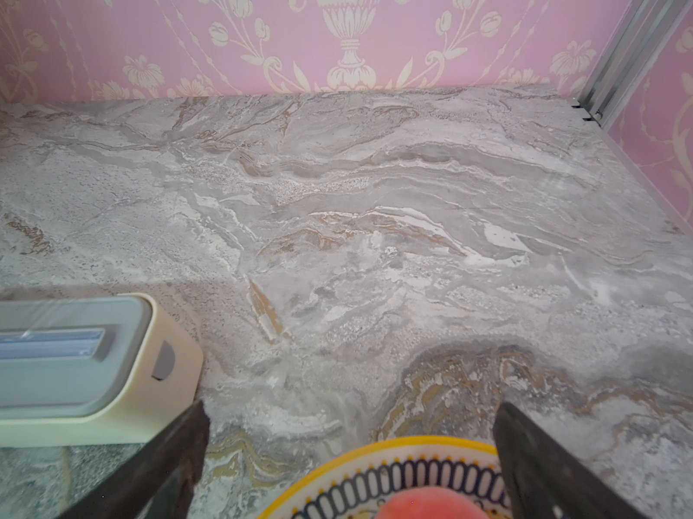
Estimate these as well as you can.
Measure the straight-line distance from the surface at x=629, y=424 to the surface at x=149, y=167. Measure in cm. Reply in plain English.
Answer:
Going straight from the surface at x=629, y=424 to the surface at x=149, y=167 covers 42.1 cm.
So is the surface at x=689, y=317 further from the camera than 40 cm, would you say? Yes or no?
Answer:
no
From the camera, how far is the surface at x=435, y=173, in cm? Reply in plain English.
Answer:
The surface at x=435, y=173 appears at a camera distance of 28.0 cm.
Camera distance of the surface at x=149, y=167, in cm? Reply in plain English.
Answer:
Along the camera's viewing axis, the surface at x=149, y=167 is 30.3 cm out.
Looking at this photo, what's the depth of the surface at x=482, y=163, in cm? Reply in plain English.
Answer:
The camera's distance to the surface at x=482, y=163 comes out to 28.5 cm.
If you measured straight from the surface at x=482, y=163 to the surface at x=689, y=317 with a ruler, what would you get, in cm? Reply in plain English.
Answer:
distance from the surface at x=482, y=163 to the surface at x=689, y=317 is roughly 18.0 cm
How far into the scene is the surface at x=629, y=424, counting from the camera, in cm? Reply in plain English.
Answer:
From the viewpoint of this photo, the surface at x=629, y=424 is 15.5 cm away.
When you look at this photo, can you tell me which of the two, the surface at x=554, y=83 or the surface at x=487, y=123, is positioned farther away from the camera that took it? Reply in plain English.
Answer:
Given the surface at x=554, y=83 and the surface at x=487, y=123, the farther one from the lens is the surface at x=554, y=83.
